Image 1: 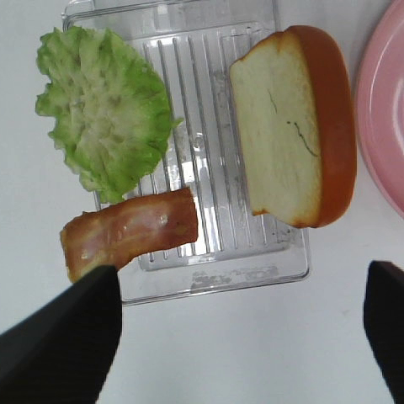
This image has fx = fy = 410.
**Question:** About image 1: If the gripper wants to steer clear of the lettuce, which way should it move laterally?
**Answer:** right

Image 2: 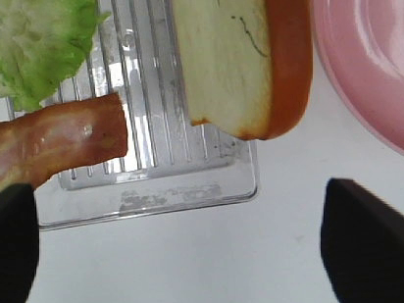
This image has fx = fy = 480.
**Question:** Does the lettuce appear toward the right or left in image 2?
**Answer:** left

